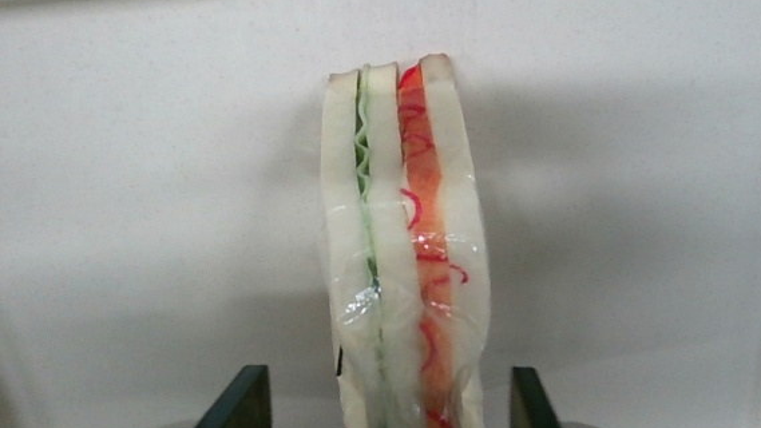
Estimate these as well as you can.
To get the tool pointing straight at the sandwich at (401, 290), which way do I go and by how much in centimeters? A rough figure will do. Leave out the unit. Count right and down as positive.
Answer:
[+0, -4]
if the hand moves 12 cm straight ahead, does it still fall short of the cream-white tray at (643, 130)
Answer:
No.
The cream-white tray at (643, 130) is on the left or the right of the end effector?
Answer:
right
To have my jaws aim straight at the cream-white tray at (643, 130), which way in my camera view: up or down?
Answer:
up
